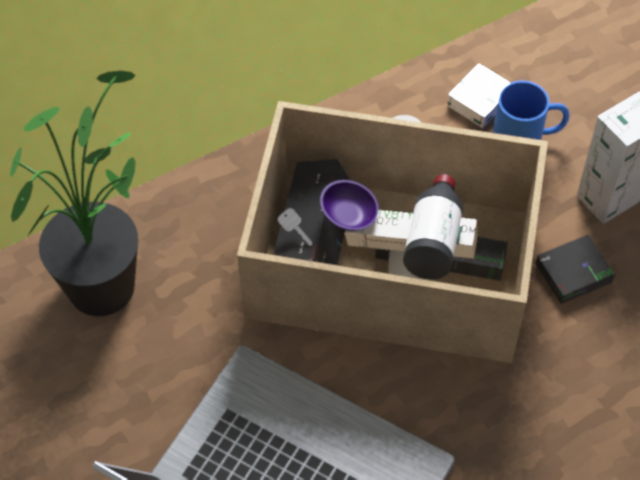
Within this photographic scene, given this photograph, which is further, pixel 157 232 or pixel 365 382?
pixel 157 232

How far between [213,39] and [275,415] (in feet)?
5.71

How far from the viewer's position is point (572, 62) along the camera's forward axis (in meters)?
2.16

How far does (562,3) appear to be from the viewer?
222.4 centimetres

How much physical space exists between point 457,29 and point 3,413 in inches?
74.73

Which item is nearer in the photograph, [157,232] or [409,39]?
[157,232]

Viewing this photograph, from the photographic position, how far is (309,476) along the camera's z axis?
1773mm

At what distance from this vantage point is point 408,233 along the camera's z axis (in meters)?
1.86

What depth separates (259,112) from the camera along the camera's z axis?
3261mm

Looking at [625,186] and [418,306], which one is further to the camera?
[625,186]

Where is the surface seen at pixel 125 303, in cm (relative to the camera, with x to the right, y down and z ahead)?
(-27.6, 9.0, 192.0)

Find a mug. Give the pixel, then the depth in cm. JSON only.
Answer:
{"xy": [526, 107], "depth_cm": 205.2}

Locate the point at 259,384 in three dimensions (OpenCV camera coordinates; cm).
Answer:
(-8.3, 19.7, 184.6)

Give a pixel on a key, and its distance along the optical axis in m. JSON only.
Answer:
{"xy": [292, 223], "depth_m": 1.878}

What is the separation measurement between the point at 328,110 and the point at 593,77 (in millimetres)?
492

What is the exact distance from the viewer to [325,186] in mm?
1925

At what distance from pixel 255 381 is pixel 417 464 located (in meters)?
0.25

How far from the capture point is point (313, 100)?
10.757 ft

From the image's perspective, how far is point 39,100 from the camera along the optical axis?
3287 millimetres
